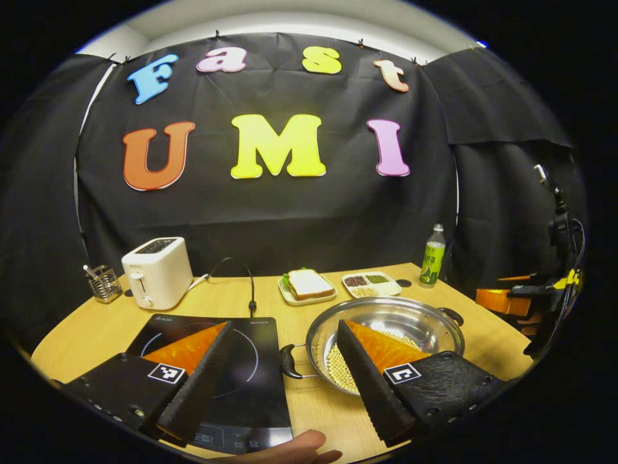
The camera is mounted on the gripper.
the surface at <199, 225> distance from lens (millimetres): 645
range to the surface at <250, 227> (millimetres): 698
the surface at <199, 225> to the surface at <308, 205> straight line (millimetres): 402
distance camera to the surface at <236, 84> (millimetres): 587
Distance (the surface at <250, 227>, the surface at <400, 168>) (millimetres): 661
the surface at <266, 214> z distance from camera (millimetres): 710
